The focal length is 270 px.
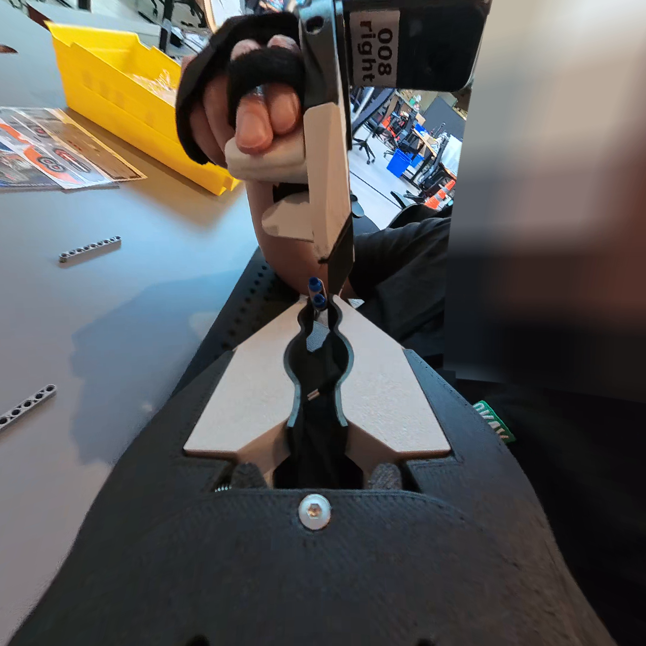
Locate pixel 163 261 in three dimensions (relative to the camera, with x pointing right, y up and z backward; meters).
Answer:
(-0.219, 0.084, -0.370)

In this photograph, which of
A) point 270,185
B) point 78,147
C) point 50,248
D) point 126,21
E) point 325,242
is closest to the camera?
point 325,242

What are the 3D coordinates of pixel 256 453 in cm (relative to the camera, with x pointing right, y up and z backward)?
(-1.6, -3.2, -6.6)

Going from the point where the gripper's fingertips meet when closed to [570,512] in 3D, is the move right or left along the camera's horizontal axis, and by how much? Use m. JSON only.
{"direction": "right", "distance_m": 0.156}

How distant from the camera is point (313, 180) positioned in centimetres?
11.5

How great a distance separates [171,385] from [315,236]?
0.818ft

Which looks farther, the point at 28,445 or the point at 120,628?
the point at 28,445

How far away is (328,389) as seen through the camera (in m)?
0.319

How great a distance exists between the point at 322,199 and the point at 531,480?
226 millimetres

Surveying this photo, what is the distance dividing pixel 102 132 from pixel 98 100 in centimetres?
4.4

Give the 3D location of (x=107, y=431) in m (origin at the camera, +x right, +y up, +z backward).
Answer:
(-0.186, -0.094, -0.234)

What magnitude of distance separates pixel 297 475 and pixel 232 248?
0.362 meters

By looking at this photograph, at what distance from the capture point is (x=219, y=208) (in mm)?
512

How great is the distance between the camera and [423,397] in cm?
7.7

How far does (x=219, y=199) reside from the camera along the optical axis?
0.530 meters

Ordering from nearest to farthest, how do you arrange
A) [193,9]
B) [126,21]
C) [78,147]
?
[78,147] → [126,21] → [193,9]

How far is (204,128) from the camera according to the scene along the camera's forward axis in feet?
0.549

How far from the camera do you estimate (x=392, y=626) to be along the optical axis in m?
0.038

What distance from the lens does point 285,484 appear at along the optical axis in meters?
0.274

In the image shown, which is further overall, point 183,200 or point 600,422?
point 183,200

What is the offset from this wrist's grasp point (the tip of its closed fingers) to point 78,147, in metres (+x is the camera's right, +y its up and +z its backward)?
(-0.368, 0.249, -0.255)

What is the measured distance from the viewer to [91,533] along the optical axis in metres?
0.051

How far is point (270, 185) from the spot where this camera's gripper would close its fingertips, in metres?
0.156

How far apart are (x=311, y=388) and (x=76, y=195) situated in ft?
1.315

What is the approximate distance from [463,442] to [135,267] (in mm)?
399

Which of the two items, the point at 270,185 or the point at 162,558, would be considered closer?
the point at 162,558

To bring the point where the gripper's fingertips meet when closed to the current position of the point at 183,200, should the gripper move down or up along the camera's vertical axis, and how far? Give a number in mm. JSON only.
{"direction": "up", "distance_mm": 198}
